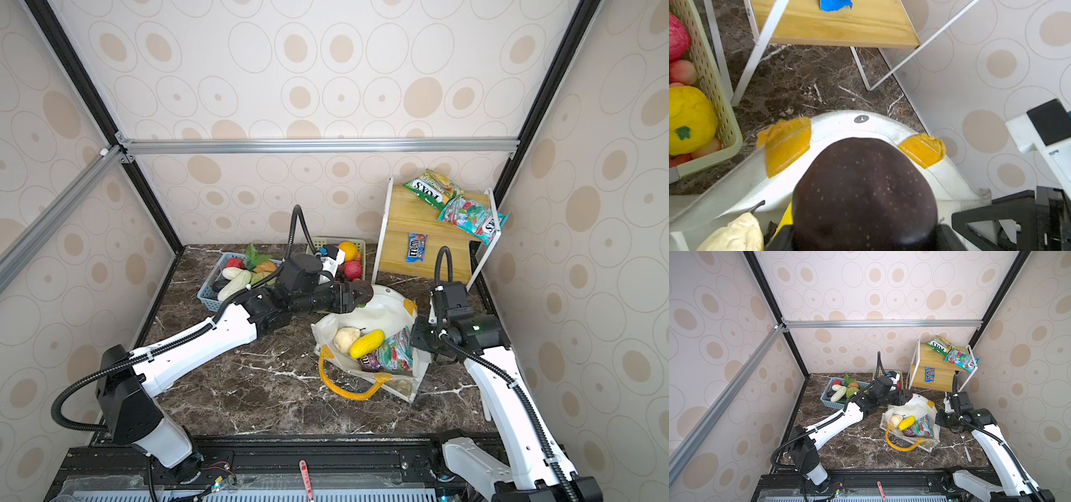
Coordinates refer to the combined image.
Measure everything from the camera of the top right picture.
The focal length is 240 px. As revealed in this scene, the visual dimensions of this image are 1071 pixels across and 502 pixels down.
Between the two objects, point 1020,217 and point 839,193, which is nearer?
point 839,193

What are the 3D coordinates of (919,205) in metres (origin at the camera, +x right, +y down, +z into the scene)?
(0.017, 0.026, 0.089)

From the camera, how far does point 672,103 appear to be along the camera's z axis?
0.249 meters

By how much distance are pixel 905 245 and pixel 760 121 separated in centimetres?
35.7

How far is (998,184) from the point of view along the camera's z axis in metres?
0.630

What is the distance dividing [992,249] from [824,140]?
0.193 metres

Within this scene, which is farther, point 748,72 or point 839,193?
point 748,72

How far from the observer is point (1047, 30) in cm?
45.6

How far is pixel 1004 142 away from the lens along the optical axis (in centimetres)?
58.6

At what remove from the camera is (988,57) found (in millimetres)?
538

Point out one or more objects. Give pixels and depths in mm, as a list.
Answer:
- grocery bag [858,128]: 235 mm

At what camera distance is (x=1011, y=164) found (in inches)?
23.37

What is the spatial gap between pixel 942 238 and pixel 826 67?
45.7 cm

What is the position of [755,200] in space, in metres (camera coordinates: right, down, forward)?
(-0.142, 0.086, 0.306)

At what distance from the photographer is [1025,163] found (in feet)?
1.880

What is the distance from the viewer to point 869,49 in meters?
0.607

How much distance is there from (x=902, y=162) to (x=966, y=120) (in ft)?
1.886

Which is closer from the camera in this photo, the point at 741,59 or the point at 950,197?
the point at 950,197
